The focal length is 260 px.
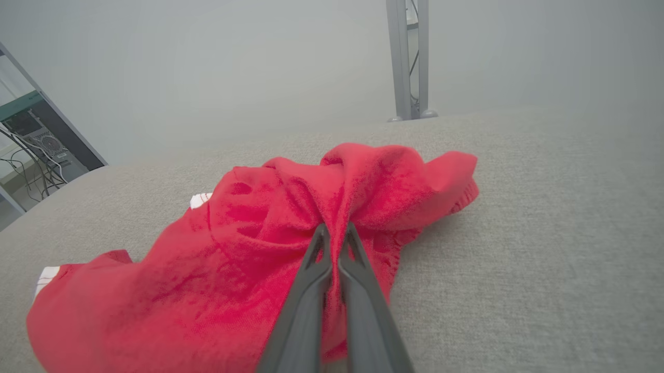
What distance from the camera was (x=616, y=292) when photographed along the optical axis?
111mm

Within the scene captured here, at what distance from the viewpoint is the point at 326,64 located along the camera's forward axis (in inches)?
20.97

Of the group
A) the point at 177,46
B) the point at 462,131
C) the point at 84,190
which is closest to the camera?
the point at 462,131

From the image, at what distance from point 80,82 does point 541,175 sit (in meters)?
1.014

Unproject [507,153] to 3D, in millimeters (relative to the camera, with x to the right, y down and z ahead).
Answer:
(143, -44, 207)

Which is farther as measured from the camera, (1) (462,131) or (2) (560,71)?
(2) (560,71)

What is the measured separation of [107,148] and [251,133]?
54.5 cm

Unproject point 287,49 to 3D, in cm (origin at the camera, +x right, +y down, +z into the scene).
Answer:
(-9.3, -32.9, 52.7)

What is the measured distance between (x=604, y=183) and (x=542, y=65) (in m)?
0.450

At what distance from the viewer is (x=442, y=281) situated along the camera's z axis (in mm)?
138

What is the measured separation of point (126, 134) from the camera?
76.2cm

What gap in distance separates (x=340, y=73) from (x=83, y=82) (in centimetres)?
69.8

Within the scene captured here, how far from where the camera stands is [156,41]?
22.03 inches

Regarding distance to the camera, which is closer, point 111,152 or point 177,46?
point 177,46

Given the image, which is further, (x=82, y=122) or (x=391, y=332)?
(x=82, y=122)

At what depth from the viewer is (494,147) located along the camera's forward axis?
0.715 feet

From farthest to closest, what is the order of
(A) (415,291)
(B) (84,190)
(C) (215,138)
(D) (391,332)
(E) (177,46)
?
(C) (215,138) → (E) (177,46) → (B) (84,190) → (A) (415,291) → (D) (391,332)

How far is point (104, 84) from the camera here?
25.79 inches

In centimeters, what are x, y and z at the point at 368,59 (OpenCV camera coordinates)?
(7.3, -30.0, 51.2)

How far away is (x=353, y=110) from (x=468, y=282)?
0.526 metres

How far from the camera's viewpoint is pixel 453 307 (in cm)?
12.7

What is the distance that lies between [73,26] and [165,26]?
25.0 cm

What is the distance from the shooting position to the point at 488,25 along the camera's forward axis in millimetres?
442
